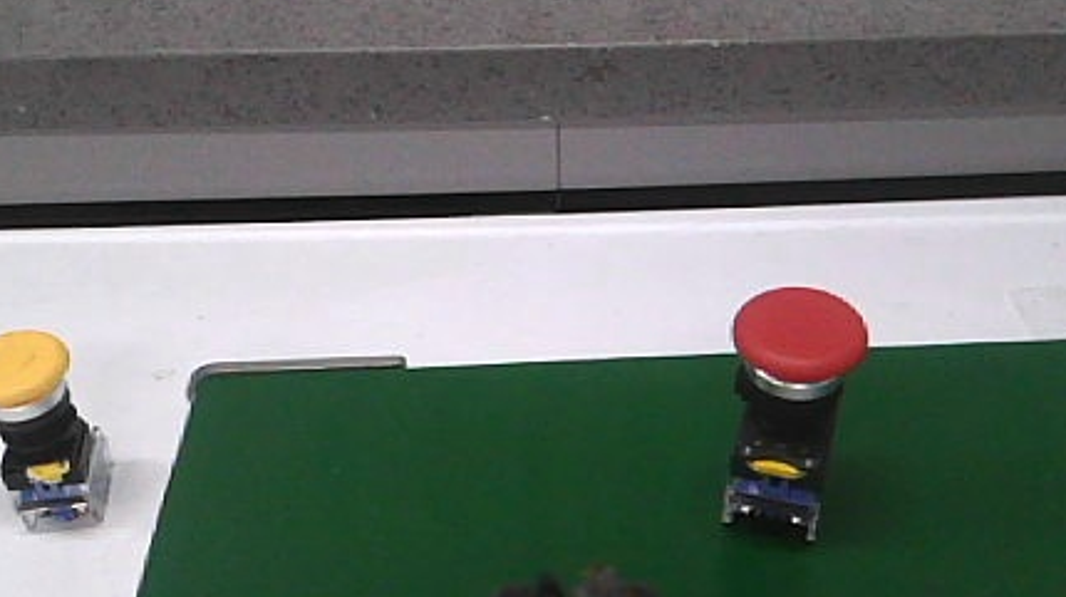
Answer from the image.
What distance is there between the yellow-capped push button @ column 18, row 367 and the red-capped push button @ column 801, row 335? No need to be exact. My estimate is 0.28 m.
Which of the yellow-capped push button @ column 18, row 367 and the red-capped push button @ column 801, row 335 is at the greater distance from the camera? My answer is the yellow-capped push button.
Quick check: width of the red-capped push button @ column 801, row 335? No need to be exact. My estimate is 0.04 m.
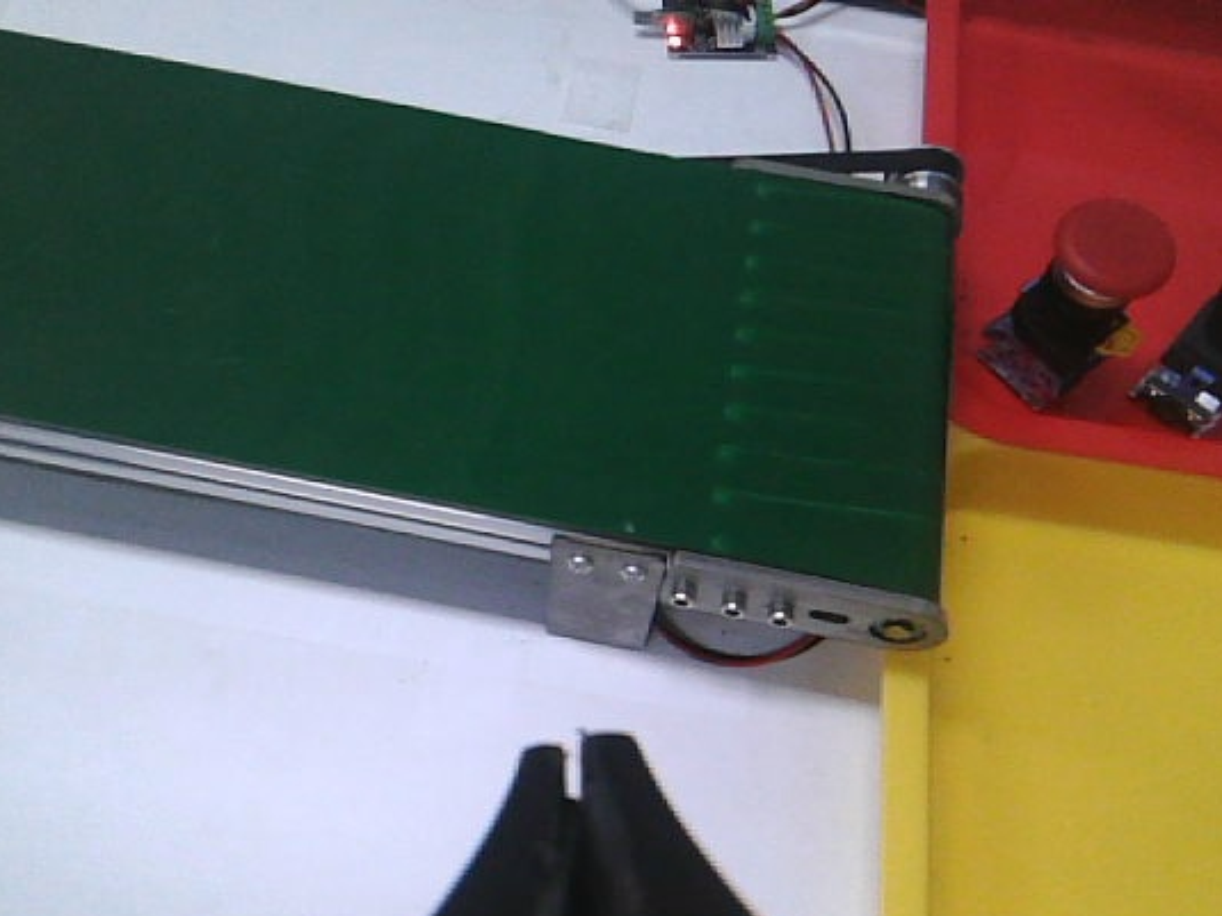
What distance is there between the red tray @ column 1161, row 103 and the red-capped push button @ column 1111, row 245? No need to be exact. My estimate is 0.19 m.
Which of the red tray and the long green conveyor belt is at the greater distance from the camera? My answer is the red tray.
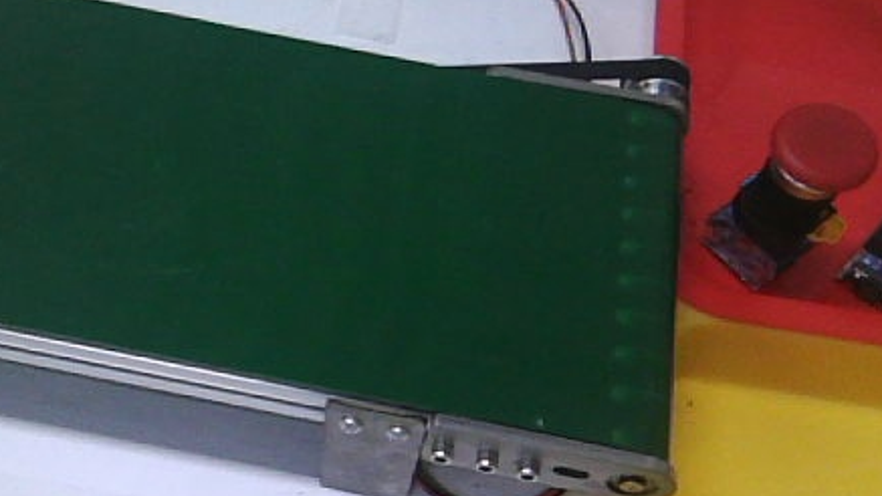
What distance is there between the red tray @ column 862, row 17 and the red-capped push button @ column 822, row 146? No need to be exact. My estimate is 0.19 m.
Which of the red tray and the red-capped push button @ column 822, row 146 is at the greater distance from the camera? My answer is the red tray.
